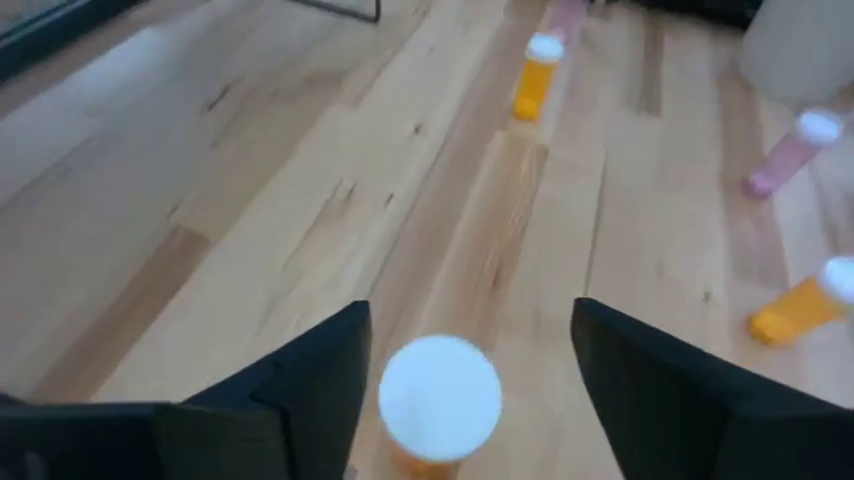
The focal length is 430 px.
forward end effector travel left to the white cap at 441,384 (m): 0.03
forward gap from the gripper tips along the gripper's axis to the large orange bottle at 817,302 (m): 0.11
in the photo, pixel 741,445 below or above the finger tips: below
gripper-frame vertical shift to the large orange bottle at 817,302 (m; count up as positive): -0.05
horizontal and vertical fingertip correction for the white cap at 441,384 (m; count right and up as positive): (-0.01, -0.05)
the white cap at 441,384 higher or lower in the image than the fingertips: lower
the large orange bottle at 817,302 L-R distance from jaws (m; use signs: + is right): 0.19
